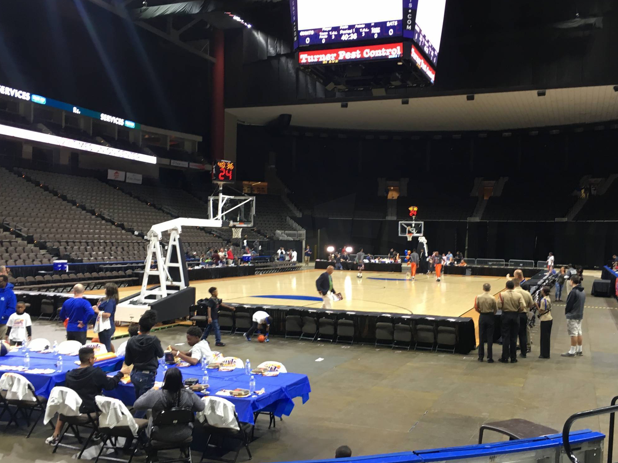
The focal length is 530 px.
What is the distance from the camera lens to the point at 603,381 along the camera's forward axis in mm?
8628

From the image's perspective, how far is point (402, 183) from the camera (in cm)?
4468

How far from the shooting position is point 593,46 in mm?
27566

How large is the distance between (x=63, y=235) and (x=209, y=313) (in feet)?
51.4

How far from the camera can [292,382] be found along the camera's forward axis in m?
6.41

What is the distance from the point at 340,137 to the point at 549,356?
37.2 metres

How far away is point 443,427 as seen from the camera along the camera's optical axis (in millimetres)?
6467

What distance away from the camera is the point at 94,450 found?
592cm

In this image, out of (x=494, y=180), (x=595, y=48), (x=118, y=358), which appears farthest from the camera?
(x=494, y=180)

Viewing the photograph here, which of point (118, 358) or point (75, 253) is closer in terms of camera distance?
point (118, 358)

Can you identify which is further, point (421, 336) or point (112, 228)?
point (112, 228)

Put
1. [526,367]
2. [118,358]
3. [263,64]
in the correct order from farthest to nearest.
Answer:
[263,64] > [526,367] > [118,358]

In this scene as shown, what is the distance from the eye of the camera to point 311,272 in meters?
33.5

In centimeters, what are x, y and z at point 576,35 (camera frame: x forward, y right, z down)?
(2794, 1435, -1050)

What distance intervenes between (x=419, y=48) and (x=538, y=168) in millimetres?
29896

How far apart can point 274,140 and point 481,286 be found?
25.2m

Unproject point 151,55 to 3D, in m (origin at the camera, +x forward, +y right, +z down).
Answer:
(34.65, -10.05, -11.25)

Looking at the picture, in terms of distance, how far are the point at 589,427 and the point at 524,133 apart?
39.3 m

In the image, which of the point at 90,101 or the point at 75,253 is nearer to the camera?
the point at 75,253

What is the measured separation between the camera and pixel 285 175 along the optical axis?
45546 mm

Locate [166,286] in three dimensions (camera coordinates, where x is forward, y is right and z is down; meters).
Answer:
(14.69, -3.93, 1.53)

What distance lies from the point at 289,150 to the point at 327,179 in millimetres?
4090

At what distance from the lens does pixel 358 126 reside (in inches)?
1701
